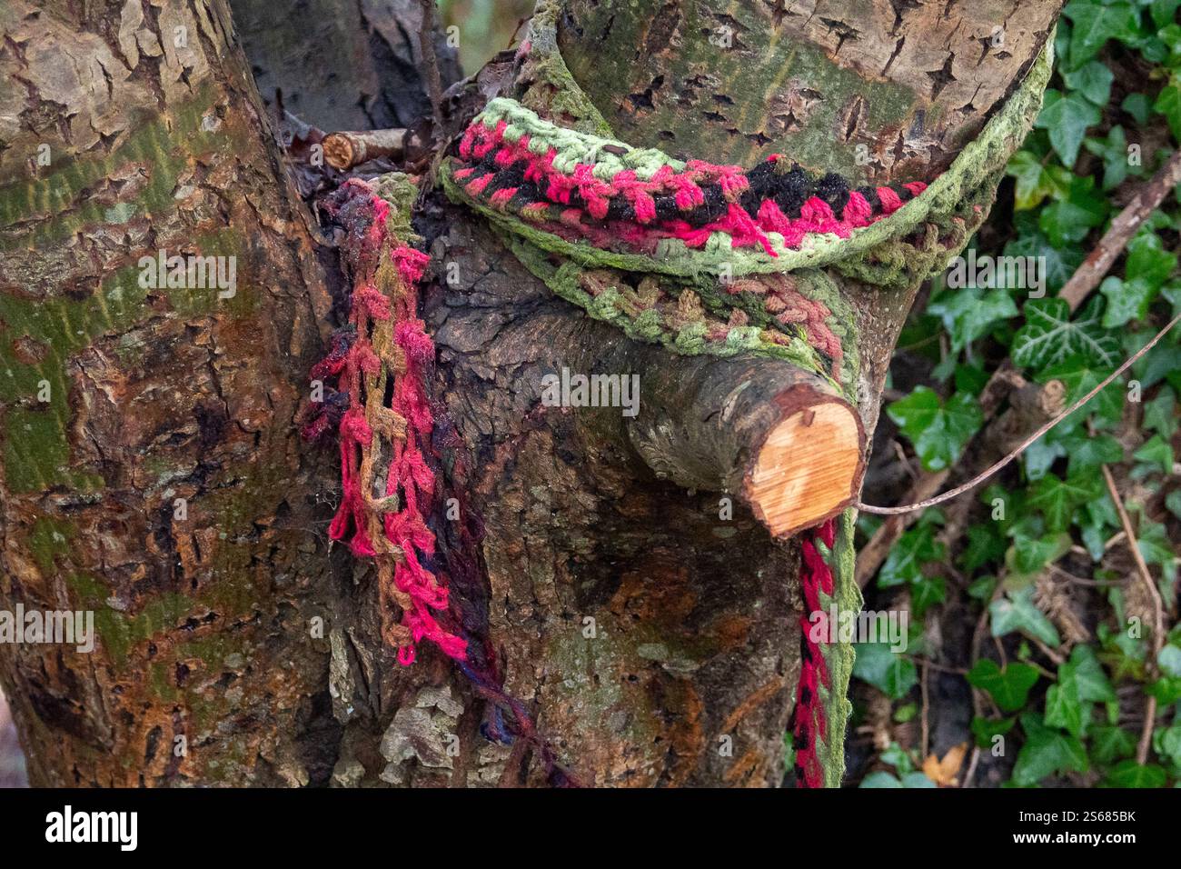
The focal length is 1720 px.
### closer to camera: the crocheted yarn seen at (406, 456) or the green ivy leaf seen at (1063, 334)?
crocheted yarn

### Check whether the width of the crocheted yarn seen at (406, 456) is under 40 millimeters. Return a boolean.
false

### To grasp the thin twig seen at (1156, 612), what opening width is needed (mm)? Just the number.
6

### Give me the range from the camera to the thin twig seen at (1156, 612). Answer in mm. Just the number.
1069

